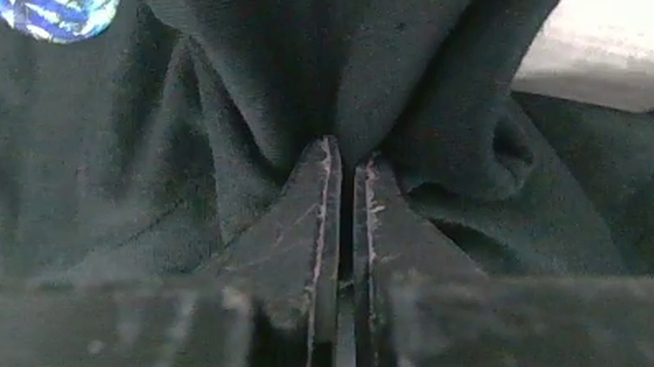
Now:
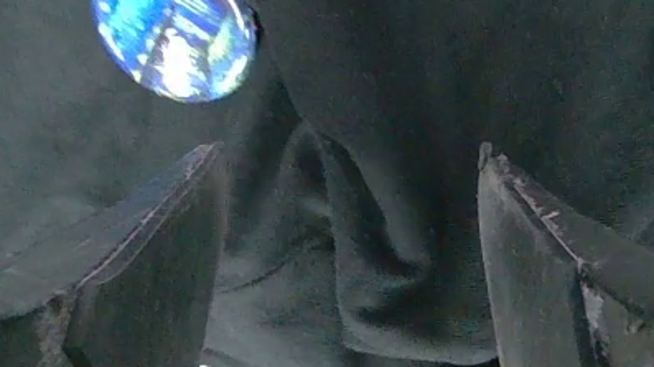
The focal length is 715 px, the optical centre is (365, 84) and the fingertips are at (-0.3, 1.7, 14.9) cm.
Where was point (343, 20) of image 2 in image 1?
out of view
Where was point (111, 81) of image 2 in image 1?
out of view
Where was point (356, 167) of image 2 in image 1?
[218, 75]
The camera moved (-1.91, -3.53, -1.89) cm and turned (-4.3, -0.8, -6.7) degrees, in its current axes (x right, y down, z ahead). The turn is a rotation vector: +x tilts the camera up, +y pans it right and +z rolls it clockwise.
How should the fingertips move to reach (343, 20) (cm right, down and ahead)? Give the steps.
In image 1: out of view, so can't triangulate
Depth: about 15.2 cm
Right of the camera = (x - centre x) * depth / focal length = (343 - 365) * 15.2 / 715 = -0.5 cm
Down from the camera = (y - centre y) * depth / focal length = (20 - 84) * 15.2 / 715 = -1.4 cm
From the fingertips = (right, down, depth) - fingertips = (-0.5, -1.4, 15.2) - (-0.3, 1.7, 14.9) = (-0.2, -3.1, 0.3) cm
Between the fingers? no
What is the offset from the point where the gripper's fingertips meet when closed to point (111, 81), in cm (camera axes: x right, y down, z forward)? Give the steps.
In image 1: out of view, so can't triangulate
Depth: about 18.9 cm
Right of the camera = (x - centre x) * depth / focal length = (111 - 365) * 18.9 / 715 = -6.7 cm
Down from the camera = (y - centre y) * depth / focal length = (81 - 84) * 18.9 / 715 = -0.1 cm
From the fingertips = (right, down, depth) - fingertips = (-6.7, -0.1, 18.9) - (-0.3, 1.7, 14.9) = (-6.4, -1.8, 4.0) cm
Between the fingers? no
